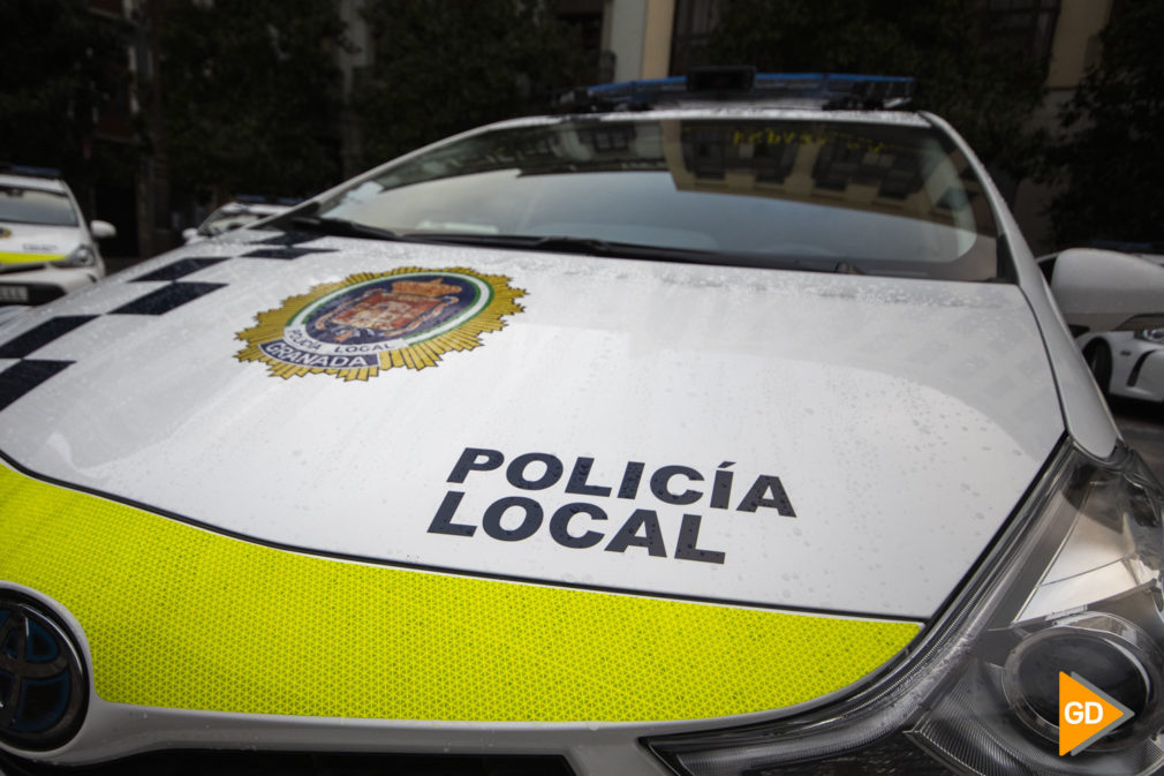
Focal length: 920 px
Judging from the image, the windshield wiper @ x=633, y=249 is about 0.81 meters long.
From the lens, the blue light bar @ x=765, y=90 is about 2.65 meters away.
